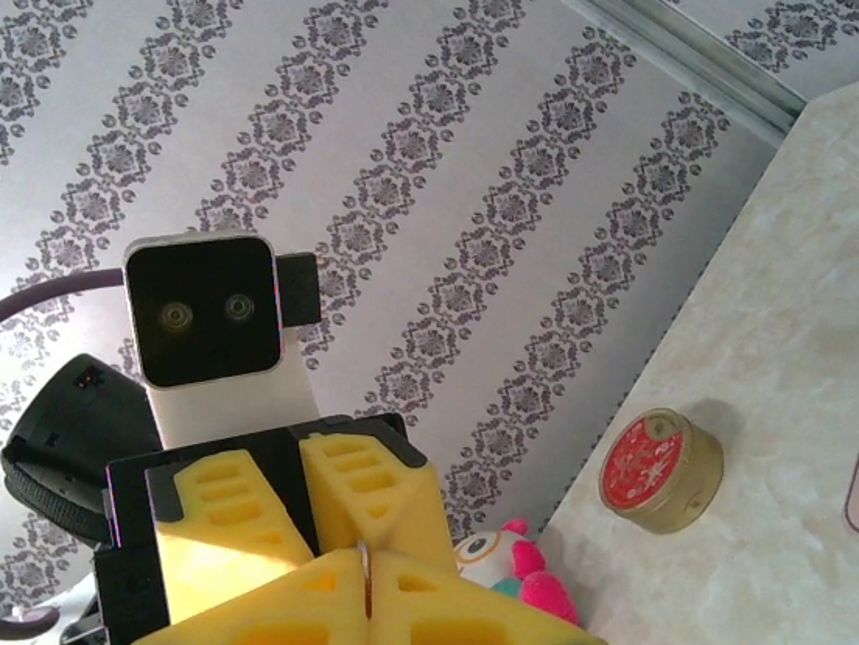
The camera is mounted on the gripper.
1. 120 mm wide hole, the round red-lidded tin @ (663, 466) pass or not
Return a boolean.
true
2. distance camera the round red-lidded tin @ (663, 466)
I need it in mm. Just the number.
477
